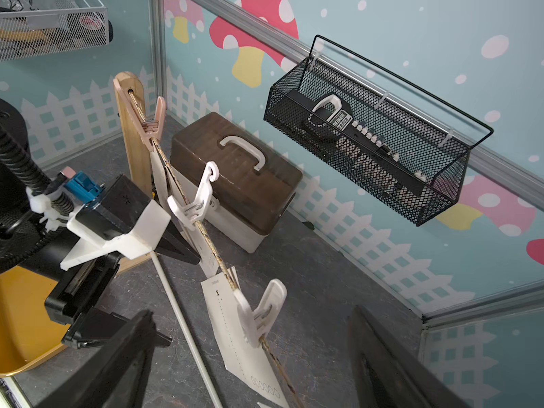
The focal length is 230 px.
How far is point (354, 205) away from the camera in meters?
0.710

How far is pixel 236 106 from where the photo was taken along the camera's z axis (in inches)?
29.13

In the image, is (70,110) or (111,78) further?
(111,78)

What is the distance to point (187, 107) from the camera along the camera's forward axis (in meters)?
0.863

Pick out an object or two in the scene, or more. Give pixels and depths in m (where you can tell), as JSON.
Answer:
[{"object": "white peg", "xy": [262, 310]}, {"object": "pink peg", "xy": [154, 123], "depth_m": 0.217}]

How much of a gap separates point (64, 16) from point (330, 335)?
896 millimetres

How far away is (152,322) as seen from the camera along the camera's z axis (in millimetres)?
91

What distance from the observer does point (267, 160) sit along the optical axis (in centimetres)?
58.8

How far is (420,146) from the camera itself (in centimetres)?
48.5

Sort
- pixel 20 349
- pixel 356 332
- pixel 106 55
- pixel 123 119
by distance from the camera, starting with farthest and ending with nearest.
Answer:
pixel 106 55 → pixel 20 349 → pixel 123 119 → pixel 356 332

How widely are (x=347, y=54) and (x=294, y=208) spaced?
47.0cm

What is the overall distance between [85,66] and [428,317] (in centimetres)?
124.5

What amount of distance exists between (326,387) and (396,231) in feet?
1.352

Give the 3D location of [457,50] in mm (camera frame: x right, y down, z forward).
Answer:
(324, -253, 434)

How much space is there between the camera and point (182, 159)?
54.9cm

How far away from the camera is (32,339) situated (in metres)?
0.404

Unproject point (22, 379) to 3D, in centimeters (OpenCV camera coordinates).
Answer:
(-45.6, 30.0, 37.6)

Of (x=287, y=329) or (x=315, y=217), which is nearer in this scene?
(x=287, y=329)
